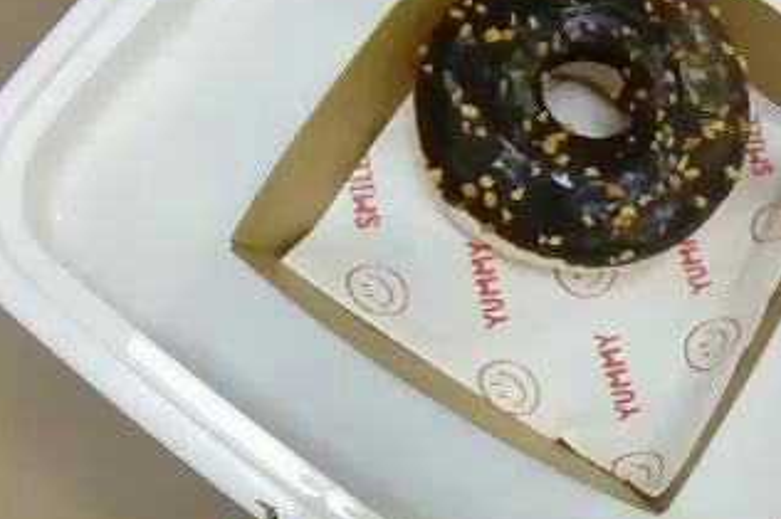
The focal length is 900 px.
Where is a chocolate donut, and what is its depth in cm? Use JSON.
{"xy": [564, 198], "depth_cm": 22.3}
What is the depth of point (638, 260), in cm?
23.4
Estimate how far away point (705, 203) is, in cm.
23.2
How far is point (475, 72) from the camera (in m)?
0.23
